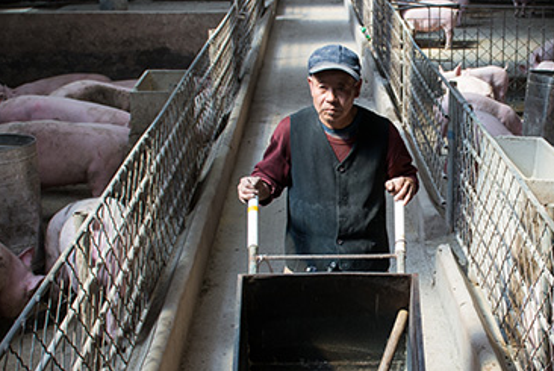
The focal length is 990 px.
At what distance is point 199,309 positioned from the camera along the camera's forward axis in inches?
220

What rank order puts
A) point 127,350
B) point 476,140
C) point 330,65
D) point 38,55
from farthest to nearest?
point 38,55, point 476,140, point 127,350, point 330,65

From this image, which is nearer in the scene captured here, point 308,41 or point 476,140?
point 476,140

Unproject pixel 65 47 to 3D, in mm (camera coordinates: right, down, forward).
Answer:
(-3020, -1961, 14707)

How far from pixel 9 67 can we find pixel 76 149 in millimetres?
6265

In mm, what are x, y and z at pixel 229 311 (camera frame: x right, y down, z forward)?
(-265, 706, 5559)

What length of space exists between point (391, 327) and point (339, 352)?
0.24 metres

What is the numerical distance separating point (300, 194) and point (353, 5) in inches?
528

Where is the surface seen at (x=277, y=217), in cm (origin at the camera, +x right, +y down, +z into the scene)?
(1, 24, 735)

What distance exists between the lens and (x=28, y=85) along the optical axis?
12.3 metres

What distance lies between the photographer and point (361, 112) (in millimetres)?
4088

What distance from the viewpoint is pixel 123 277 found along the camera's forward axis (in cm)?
448

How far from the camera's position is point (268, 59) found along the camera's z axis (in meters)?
13.7

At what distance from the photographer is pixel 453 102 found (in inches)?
238

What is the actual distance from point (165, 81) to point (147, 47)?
6243mm

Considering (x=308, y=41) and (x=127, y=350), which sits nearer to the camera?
(x=127, y=350)

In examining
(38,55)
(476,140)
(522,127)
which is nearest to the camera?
(476,140)

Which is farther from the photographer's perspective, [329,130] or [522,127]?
[522,127]

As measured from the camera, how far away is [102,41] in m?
14.6

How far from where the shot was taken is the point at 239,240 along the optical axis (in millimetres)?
6734

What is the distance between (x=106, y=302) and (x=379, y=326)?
1.15m

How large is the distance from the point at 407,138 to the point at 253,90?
339 cm

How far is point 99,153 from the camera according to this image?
889 cm
